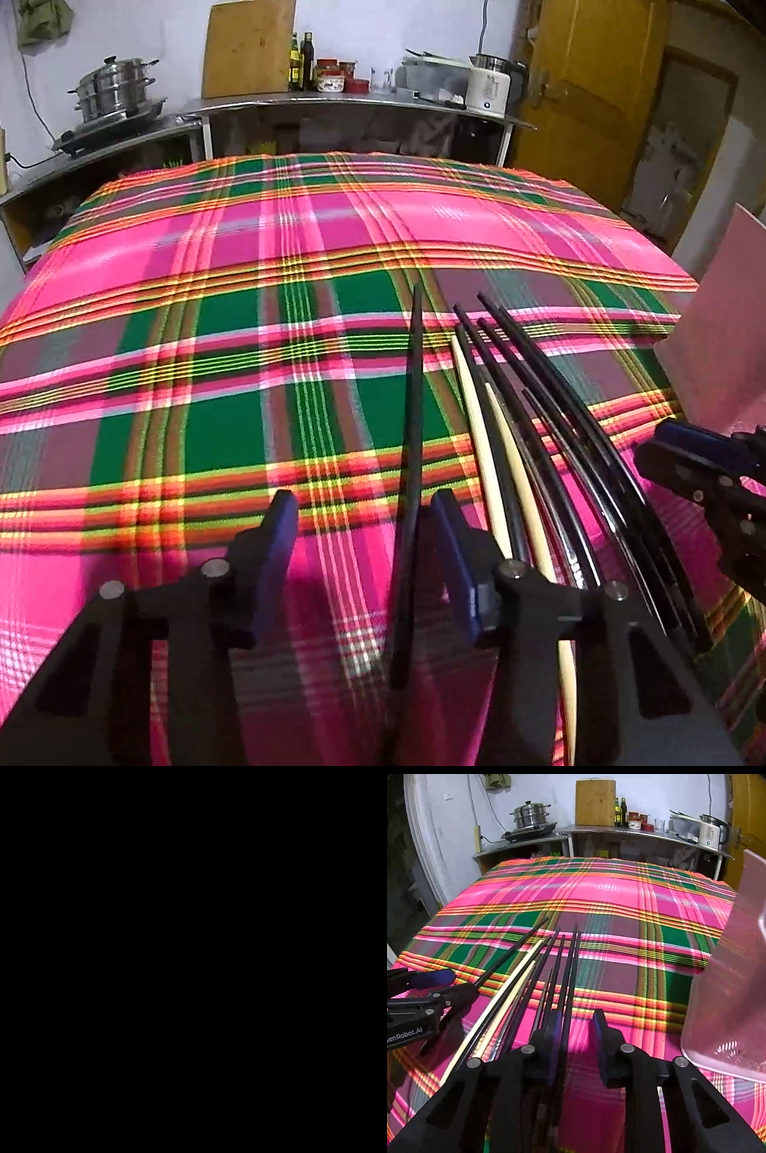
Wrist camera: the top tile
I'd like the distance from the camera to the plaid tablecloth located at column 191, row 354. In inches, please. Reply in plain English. From the lens, the plaid tablecloth located at column 191, row 354 is about 6.4in away.
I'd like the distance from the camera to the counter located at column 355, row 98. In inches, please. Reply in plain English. From the lens, the counter located at column 355, row 98 is about 33.3in away.
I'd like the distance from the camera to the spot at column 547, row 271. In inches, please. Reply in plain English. From the lens, the spot at column 547, row 271 is about 9.9in away.
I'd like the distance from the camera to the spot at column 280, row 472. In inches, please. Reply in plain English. From the lens, the spot at column 280, row 472 is about 5.2in away.
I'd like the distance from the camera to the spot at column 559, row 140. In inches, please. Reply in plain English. From the lens, the spot at column 559, row 140 is about 45.5in away.
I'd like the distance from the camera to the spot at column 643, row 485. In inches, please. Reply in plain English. From the lens, the spot at column 643, row 485 is about 5.7in away.
